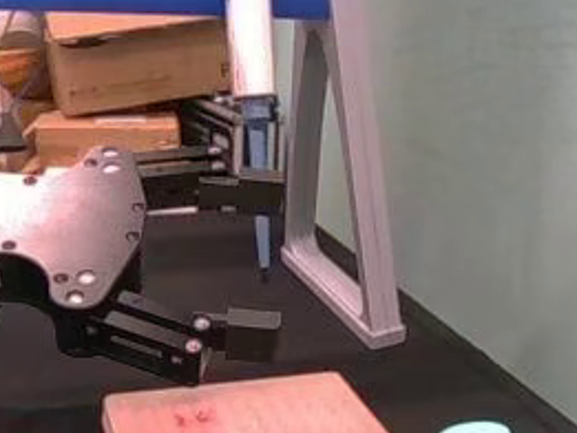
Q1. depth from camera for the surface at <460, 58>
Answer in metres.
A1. 1.21 m.

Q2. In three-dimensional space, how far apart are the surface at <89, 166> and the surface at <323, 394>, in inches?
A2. 6 in.

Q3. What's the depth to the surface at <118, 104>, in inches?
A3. 74 in.

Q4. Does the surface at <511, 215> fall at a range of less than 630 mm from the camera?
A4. No.

